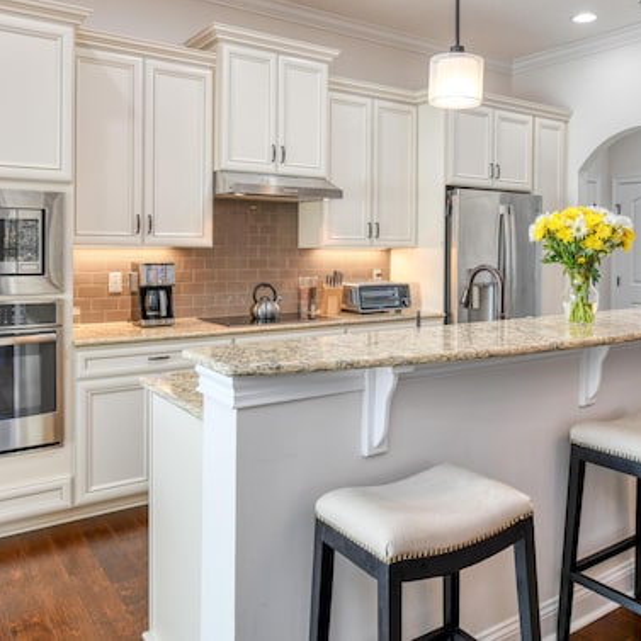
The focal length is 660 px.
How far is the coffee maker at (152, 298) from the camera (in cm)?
383.8
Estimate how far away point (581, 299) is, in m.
2.596
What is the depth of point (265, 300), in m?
4.164
